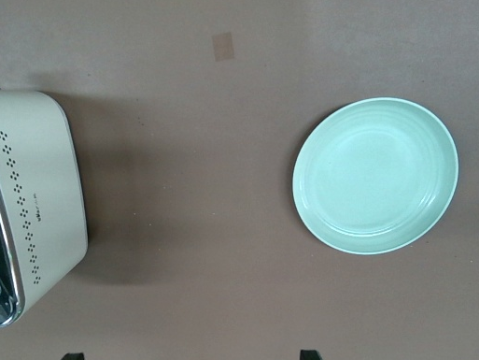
(1) Relative to the toaster, does the gripper go away from or toward it when sliding slightly right in the camera's view?
a) toward
b) away from
Solution: b)
(2) In the camera image, does the toaster fail to be on the gripper's right?
a) no
b) yes
Solution: b)
